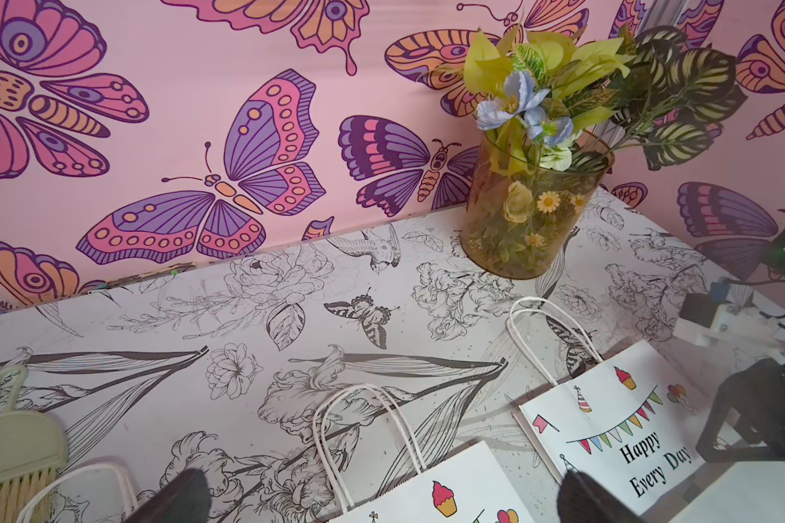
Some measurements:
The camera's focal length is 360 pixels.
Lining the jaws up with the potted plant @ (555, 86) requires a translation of 7 inches to the right and 4 inches up.
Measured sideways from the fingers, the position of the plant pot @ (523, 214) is 7 inches to the right.
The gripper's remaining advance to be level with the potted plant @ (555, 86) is 14 inches.
